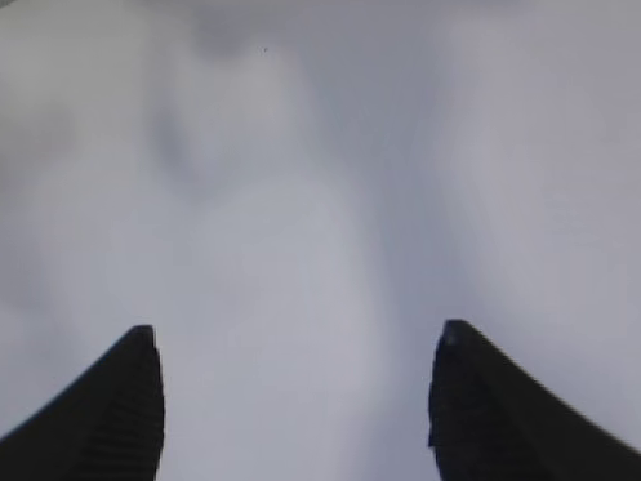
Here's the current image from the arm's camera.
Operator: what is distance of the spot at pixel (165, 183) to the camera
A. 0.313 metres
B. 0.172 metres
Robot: A.
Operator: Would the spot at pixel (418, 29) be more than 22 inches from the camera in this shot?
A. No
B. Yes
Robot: A.
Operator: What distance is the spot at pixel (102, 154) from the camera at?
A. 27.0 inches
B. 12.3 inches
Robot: B.
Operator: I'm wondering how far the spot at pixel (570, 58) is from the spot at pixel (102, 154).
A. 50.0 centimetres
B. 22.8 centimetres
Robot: B.
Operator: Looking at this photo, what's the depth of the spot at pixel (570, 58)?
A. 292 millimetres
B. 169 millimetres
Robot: A.
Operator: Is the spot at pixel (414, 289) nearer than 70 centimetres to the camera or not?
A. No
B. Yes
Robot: B.
